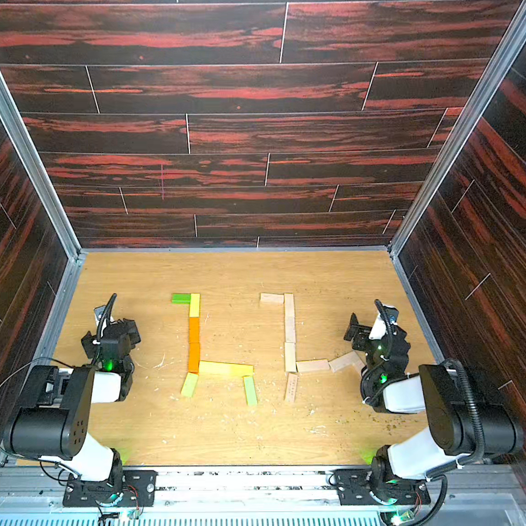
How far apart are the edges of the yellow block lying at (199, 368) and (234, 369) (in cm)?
9.9
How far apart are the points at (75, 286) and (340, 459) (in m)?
0.934
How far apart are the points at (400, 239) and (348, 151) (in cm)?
43.4
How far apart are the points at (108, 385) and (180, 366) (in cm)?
31.3
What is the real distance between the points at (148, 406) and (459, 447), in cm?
66.6
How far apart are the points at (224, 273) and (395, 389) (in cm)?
63.6
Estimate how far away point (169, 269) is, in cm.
116.9
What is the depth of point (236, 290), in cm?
110.7
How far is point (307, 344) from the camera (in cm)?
98.4
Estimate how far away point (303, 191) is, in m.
1.047
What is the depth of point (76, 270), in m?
1.190
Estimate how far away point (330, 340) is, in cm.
98.8
